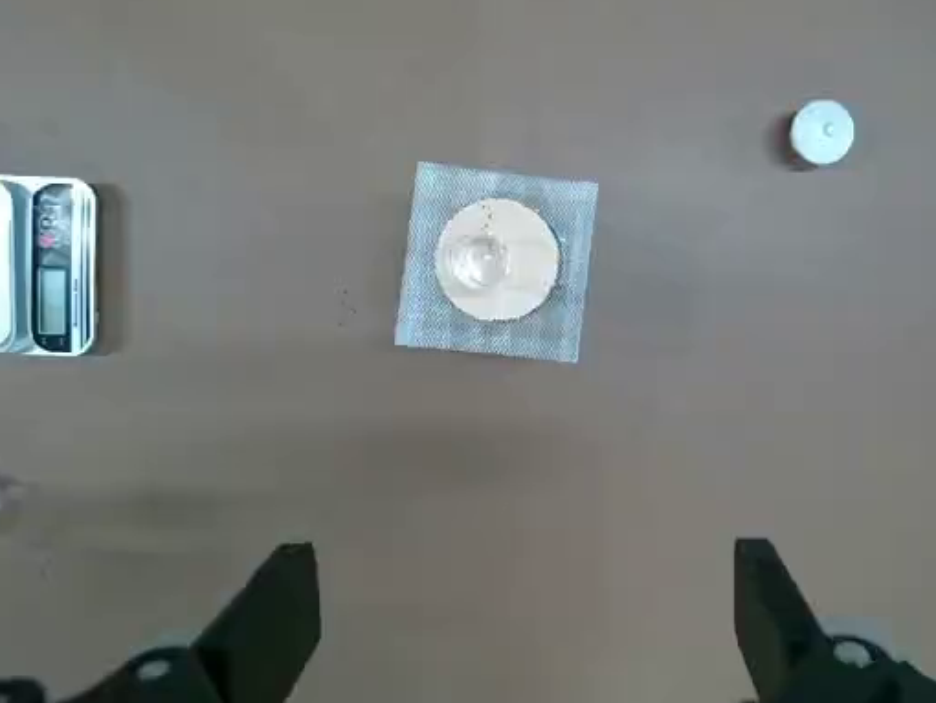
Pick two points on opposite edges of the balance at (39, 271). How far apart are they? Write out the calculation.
Physical size ≈ 14.7 cm
Edge pixels: (39, 177), (39, 355)
Apparent size = 355 - 177 = 178 px
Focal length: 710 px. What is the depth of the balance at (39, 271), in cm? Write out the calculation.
Distance from the camera = focal length × physical size / apparent size = 710 × 14.7 / 178 = 58.6 cm
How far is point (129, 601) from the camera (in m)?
0.62
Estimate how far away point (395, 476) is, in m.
0.62
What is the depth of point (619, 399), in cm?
61.5
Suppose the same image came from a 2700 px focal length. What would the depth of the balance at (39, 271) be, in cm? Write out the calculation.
Distance from the camera = focal length × physical size / apparent size = 2700 × 14.7 / 178 = 223.0 cm
